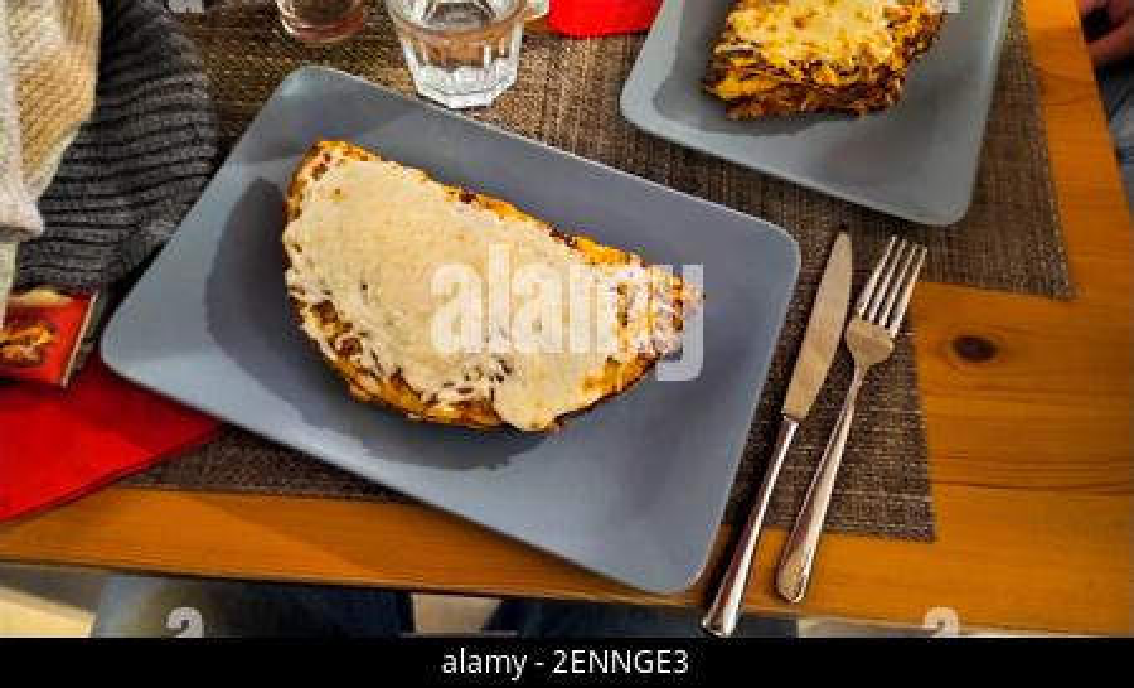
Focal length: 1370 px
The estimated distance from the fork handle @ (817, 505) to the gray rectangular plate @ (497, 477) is 15.7 cm.
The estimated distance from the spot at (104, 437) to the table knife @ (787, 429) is 33.5 cm.
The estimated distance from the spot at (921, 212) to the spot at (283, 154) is 34.8 cm.
